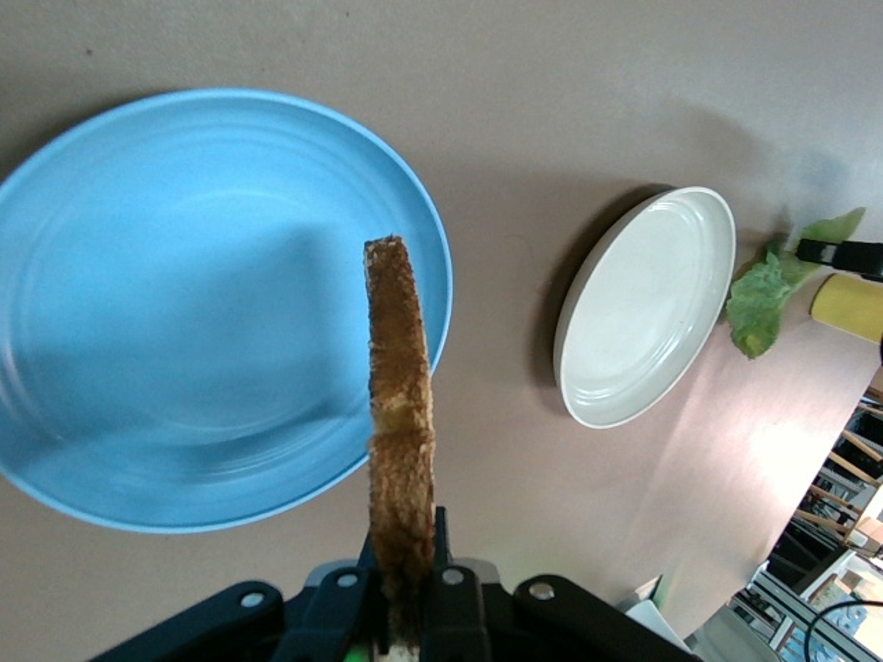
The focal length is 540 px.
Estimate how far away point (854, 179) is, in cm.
58.6
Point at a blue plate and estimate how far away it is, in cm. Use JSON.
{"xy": [185, 299], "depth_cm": 22.0}
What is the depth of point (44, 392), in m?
0.20
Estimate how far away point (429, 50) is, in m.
0.24
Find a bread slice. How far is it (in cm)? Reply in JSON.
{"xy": [403, 442], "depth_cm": 12.6}
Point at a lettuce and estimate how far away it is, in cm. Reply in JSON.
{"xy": [762, 293], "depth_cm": 52.3}
